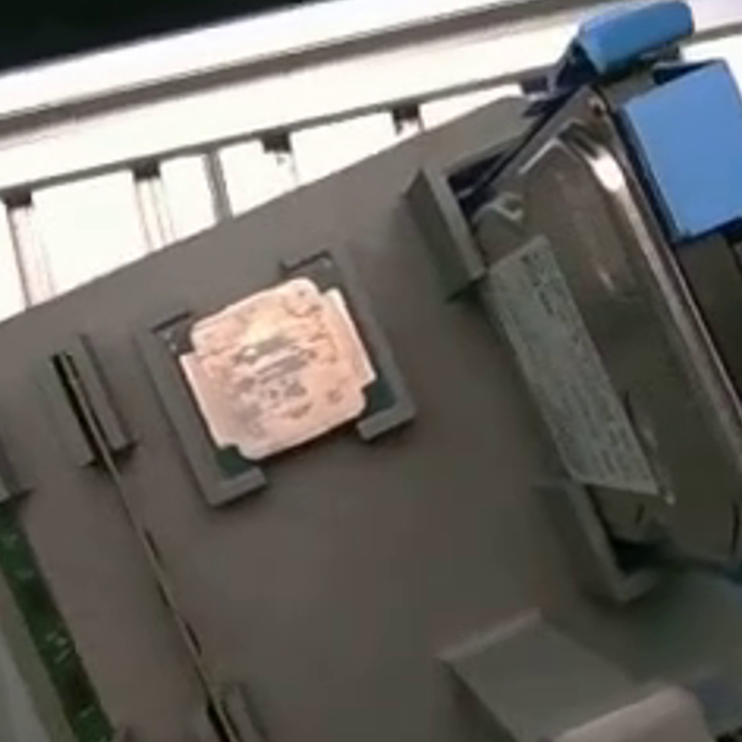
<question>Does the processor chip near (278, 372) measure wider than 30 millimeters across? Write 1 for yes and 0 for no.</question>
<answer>1</answer>
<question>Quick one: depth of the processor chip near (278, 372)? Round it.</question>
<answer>The processor chip near (278, 372) sits about 14 inches away.</answer>
